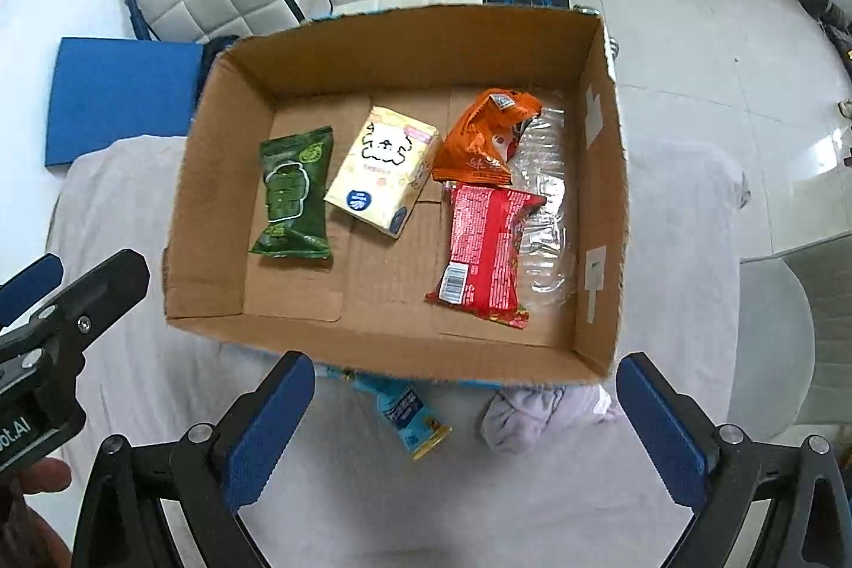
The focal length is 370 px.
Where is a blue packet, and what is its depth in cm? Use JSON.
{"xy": [408, 414], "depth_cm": 28.0}
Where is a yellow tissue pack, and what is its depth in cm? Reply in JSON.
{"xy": [381, 171], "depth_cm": 27.9}
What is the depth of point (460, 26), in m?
0.245
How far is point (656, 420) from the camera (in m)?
0.076
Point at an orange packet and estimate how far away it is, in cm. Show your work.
Location: (482, 136)
Edges: (467, 184), (507, 89)
Span in pixels = √((507 - 467)² + (184 - 89)²) = 103 px
Physical span ≈ 8.3 cm
Distance from the camera = focal length · physical span / span in pixels = 370 · 8.3 / 103 = 29.8 cm
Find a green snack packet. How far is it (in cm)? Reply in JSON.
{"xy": [292, 195], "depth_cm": 28.9}
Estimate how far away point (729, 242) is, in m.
0.290
